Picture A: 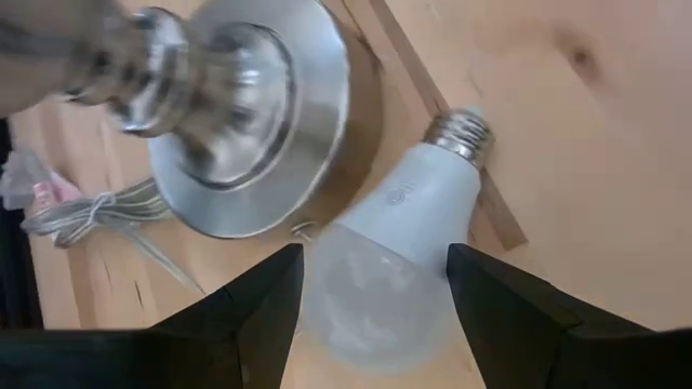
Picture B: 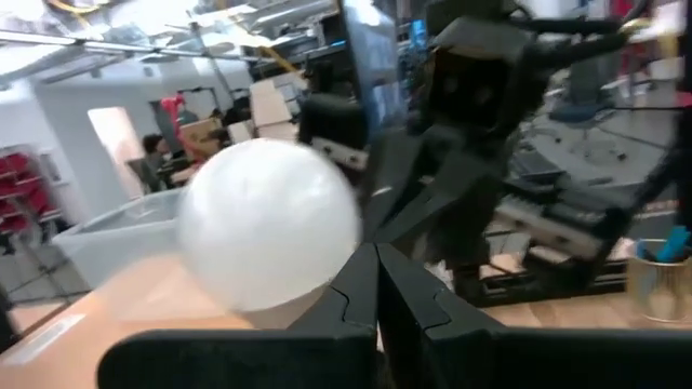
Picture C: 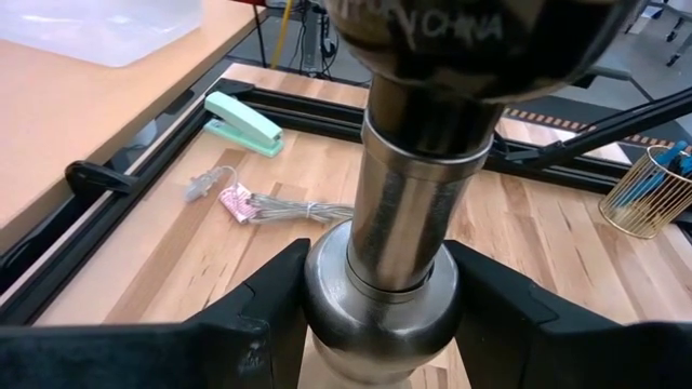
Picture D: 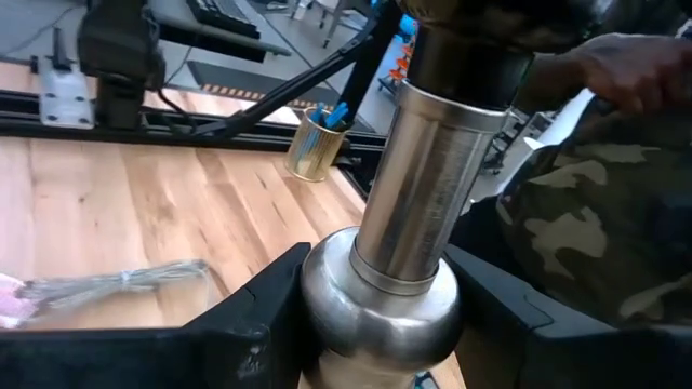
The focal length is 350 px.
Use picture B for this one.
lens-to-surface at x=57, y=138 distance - 478.9 centimetres.
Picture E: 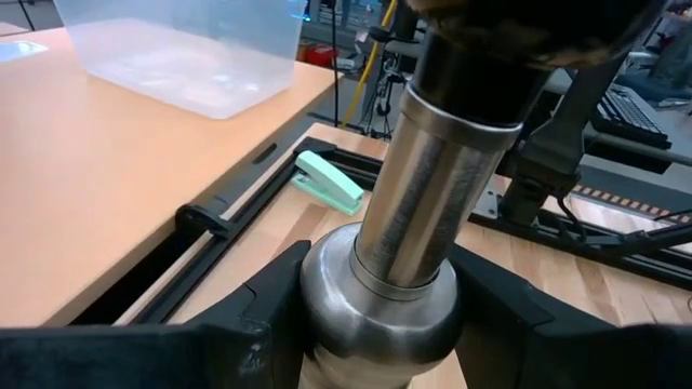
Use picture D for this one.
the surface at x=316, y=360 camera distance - 8.1 centimetres.
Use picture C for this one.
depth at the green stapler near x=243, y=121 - 42.5 centimetres.
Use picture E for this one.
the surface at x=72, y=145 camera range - 52.6 centimetres.
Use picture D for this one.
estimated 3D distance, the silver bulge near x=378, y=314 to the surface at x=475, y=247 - 48.0 centimetres.
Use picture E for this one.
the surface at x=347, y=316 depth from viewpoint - 7.6 centimetres.
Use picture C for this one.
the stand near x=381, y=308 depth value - 7.9 centimetres.
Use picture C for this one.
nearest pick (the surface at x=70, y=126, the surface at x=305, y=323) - The surface at x=305, y=323.
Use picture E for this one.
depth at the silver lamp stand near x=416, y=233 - 6.9 centimetres.
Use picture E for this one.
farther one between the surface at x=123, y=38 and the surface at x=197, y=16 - The surface at x=123, y=38.
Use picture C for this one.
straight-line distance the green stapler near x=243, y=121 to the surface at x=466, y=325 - 39.3 centimetres.
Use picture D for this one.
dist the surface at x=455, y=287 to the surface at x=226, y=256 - 40.1 centimetres.
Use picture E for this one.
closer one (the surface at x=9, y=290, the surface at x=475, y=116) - The surface at x=475, y=116.
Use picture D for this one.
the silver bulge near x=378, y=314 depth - 7.3 centimetres.
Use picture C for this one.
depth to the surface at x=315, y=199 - 39.5 centimetres.
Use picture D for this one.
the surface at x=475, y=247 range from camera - 51.5 centimetres.
